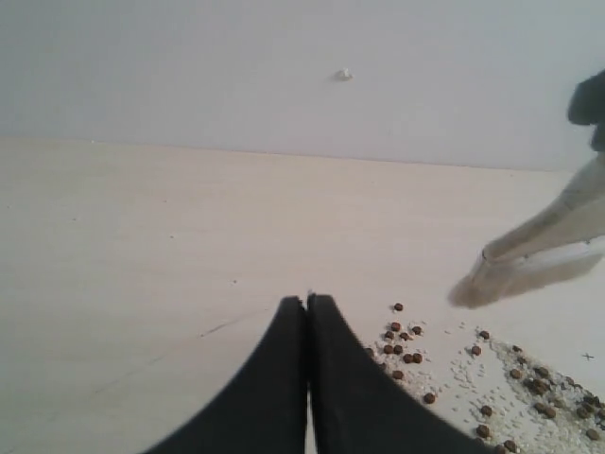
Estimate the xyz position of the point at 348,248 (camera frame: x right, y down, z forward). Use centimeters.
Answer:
(5.1, 4.6, 50.2)

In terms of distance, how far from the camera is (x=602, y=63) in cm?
66.3

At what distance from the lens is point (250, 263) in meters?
0.460

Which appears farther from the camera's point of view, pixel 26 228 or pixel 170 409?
pixel 26 228

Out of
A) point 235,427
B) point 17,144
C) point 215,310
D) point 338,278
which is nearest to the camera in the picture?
point 235,427

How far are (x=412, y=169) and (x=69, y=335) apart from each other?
1.669 feet

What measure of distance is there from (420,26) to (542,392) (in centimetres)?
45.4

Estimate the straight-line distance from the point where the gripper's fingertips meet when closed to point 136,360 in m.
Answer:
0.269

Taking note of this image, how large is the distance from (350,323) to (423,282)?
0.104 metres

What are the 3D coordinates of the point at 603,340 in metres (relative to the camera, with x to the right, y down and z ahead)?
(0.271, 0.121, 0.421)

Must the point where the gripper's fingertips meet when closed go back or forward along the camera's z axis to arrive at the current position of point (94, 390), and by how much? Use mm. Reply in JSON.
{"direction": "forward", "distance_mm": 201}

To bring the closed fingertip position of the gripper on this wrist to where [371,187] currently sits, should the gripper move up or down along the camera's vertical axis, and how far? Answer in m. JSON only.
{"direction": "up", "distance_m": 0.057}

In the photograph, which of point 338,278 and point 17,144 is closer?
point 338,278

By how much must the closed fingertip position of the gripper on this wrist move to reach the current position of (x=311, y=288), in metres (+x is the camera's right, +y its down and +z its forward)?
(0.008, 0.046, 0.317)

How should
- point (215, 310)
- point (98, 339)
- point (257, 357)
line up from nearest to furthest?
point (257, 357)
point (98, 339)
point (215, 310)

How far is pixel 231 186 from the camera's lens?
23.22 inches

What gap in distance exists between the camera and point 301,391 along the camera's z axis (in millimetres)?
81

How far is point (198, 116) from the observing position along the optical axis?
652mm

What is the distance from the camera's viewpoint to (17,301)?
0.383 meters

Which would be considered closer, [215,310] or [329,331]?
[329,331]

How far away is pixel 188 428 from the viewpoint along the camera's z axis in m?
0.065

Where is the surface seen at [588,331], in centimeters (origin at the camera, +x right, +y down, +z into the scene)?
(26.3, 11.5, 43.0)

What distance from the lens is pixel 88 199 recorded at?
0.528 meters

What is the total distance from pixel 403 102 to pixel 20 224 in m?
0.501

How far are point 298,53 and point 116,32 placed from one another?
22.8 cm

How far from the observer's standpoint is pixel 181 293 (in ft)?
1.350

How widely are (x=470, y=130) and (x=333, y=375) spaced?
27.07 inches
